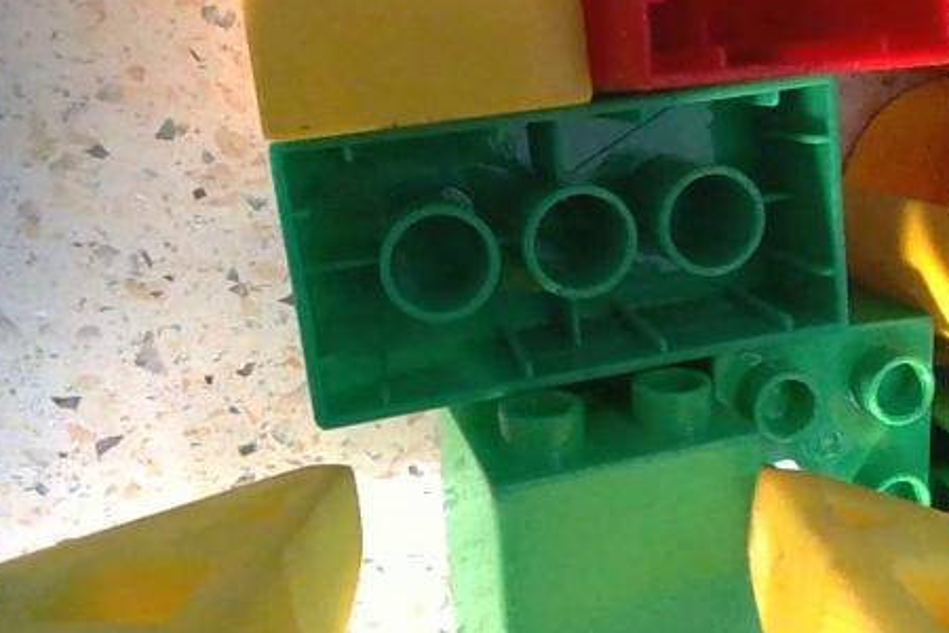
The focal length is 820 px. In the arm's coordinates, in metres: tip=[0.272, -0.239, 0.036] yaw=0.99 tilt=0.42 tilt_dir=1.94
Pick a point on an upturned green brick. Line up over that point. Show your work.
Upturned green brick: pixel (564, 256)
Where the gripper would land: (553, 513)
Error right in the image ≈ 0.003 m
Error up in the image ≈ 0.028 m
Image right, in the arm's axes = (cos(yaw), sin(yaw)) = (cos(0.99), sin(0.99)) = (0.549, 0.836)
Image up, in the arm's axes = (-sin(yaw), cos(yaw)) = (-0.836, 0.549)
Move = error right * image right + error up * image up = 0.003 * (0.549, 0.836) + 0.028 * (-0.836, 0.549) = (-0.022, 0.018) m
Goal = tip + move = (0.272, -0.239) + (-0.022, 0.018) = (0.250, -0.221) m
Length of the move = sqrt((-0.022)^2 + 0.018^2) = 0.028 m
Lined up before the move (within 0.02 m)? 0.028 >= 0.02, so no
